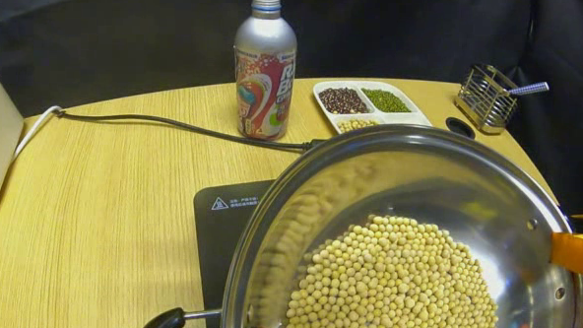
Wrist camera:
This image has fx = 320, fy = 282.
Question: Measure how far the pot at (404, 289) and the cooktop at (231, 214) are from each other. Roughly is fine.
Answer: 14 cm

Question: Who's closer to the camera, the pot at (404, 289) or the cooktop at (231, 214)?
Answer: The closer one is the pot.

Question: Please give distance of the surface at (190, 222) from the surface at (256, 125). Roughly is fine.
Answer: Around 14 cm.

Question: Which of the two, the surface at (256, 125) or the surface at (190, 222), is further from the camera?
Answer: The farther one is the surface at (256, 125).

